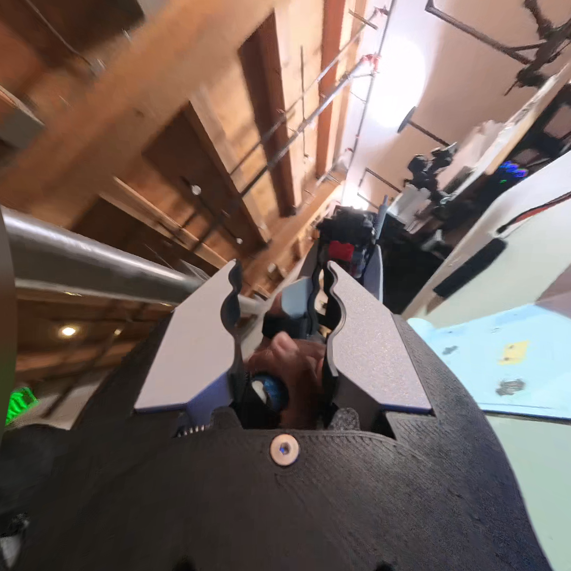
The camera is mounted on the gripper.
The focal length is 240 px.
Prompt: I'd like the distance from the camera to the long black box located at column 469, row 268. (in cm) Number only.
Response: 40.6

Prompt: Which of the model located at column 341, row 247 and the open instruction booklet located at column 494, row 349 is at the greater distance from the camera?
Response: open instruction booklet

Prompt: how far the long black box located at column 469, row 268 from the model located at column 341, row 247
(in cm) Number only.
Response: 36.6

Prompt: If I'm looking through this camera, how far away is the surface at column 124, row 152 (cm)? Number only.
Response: 174.9

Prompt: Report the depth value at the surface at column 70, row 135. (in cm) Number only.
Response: 158.3

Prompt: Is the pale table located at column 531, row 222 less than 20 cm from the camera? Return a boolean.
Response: False

